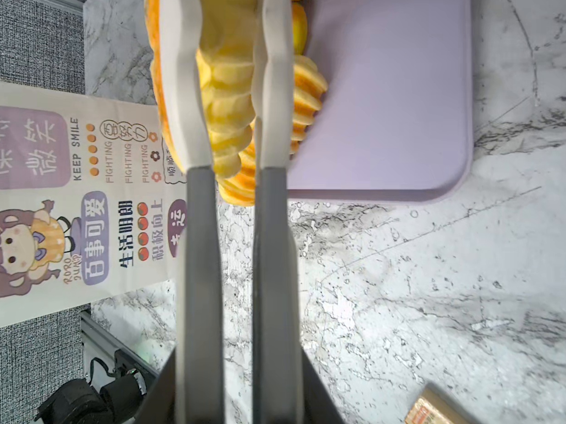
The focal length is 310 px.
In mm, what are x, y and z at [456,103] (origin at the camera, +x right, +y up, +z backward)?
(123, 75, -236)

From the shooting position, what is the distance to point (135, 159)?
33.8 cm

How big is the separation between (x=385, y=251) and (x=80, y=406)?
18.83 inches

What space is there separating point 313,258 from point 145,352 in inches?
15.99

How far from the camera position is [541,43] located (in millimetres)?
210

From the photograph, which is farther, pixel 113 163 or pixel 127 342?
pixel 127 342

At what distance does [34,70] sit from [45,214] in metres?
0.605

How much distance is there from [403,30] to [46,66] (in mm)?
800

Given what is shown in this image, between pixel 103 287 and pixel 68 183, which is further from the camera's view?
pixel 103 287

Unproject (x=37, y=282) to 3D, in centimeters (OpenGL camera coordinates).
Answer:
(-22.7, -6.2, -26.2)

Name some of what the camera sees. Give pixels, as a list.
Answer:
- ridged loaf (227, 36)

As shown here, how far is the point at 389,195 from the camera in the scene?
26.8 cm

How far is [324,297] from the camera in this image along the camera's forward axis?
1.053 ft

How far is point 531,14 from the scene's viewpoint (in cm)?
21.0

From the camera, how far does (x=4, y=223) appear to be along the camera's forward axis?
23.7 cm

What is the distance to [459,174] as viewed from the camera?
0.788 feet

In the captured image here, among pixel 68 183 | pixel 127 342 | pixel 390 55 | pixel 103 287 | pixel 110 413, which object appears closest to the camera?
pixel 390 55

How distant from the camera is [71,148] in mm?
283
